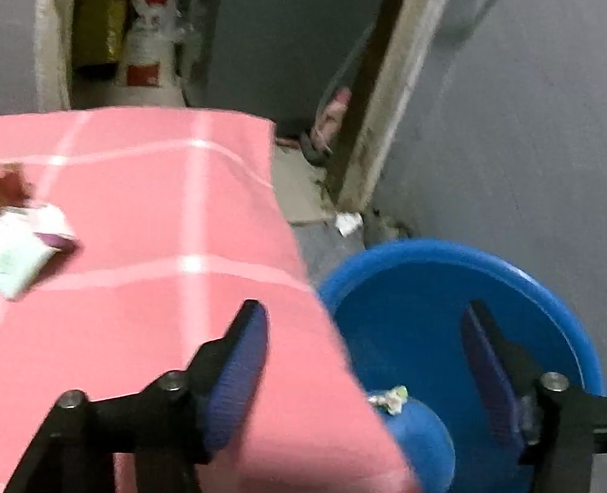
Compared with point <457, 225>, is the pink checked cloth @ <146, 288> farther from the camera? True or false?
false
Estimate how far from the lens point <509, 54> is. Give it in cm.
The range from the camera to point <509, 54> is 58.8 centimeters.
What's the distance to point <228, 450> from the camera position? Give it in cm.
Along the camera's viewing axis, point <228, 450> is 11.2 centimeters out.
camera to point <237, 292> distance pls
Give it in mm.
Point <237, 292> sits 155 millimeters from the camera.
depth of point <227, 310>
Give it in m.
In camera coordinates, point <227, 310> has a depth of 0.147 meters.
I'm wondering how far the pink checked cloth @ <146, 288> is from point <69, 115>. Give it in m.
Straight-line distance, point <69, 115> to the pink checked cloth @ <146, 288>: 0.202 meters.
